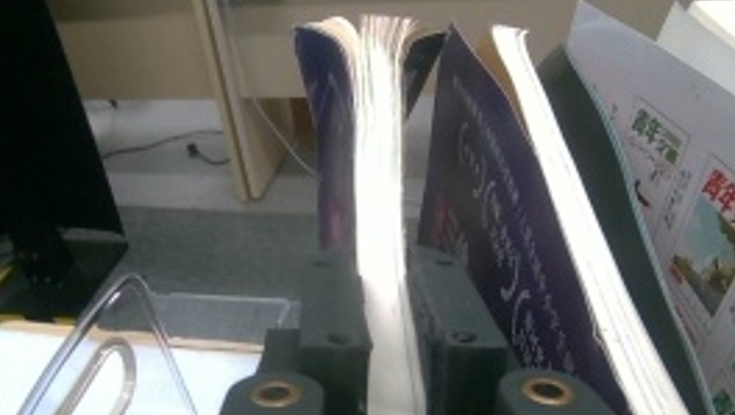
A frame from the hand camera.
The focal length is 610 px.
Input: How far is the spot at pixel [140, 165] from me, looking through this camera? A rough figure will do.
Output: 204 centimeters
Input: How much depth separates the spot at pixel [232, 6] from the spot at pixel [179, 171]? A rough figure will do.
Output: 50 centimeters
Input: nearer the camera? the spot at pixel [59, 204] or the spot at pixel [157, 132]
Output: the spot at pixel [59, 204]
Input: Which would the camera see as farther away: the spot at pixel [229, 193] or the spot at pixel [37, 132]?
Output: the spot at pixel [229, 193]
Input: Length of the straight line joining the spot at pixel [157, 132] and the spot at pixel [59, 204]? A rough figure will do.
Output: 88 centimeters
